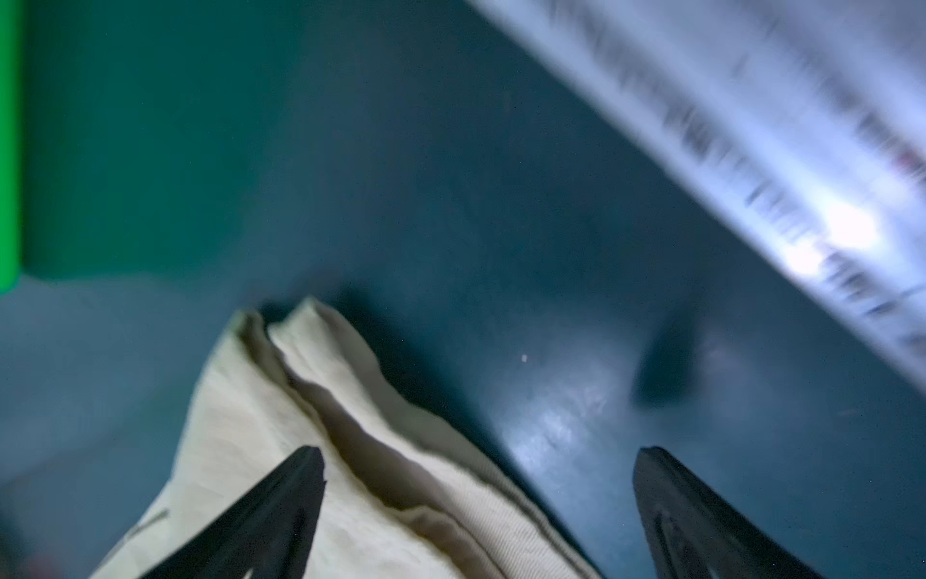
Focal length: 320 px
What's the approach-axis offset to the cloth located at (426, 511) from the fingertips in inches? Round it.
1 in.
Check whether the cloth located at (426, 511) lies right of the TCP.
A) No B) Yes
A
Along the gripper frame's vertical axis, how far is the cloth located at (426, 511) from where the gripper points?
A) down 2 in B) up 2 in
A
